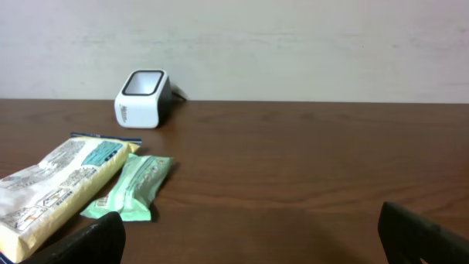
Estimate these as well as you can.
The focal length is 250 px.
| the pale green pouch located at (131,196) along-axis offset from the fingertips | 15.9 centimetres |
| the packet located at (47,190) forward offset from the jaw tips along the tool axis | 16.6 centimetres |
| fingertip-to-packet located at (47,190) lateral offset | 23.3 centimetres left |
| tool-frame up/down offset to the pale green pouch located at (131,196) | 10.7 centimetres down |
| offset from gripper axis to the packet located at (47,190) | 23.3 centimetres left / 10.6 centimetres down |
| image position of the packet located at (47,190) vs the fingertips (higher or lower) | higher |
